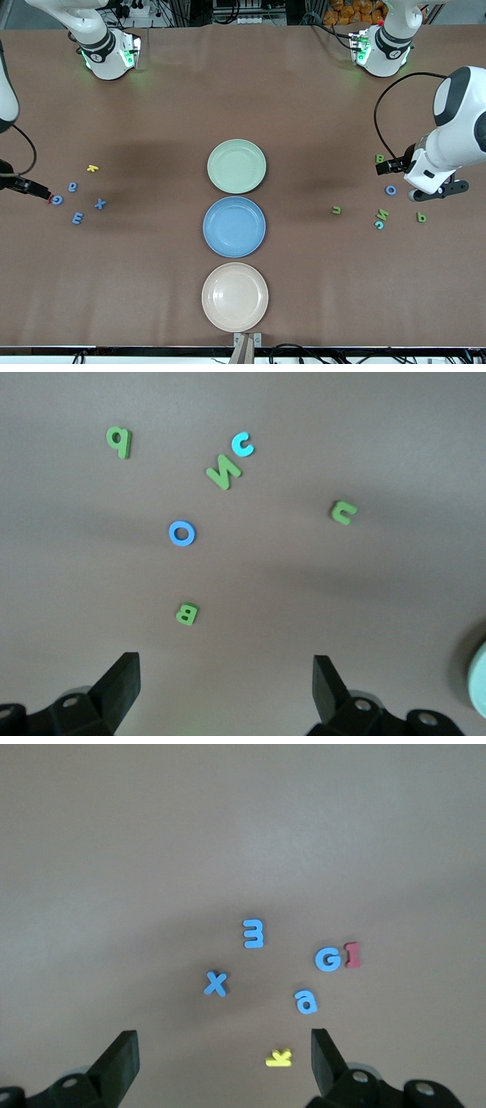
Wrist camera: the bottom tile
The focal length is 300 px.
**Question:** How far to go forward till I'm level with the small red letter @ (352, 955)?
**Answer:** 22.1 centimeters

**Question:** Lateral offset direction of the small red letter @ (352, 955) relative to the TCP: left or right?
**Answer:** right

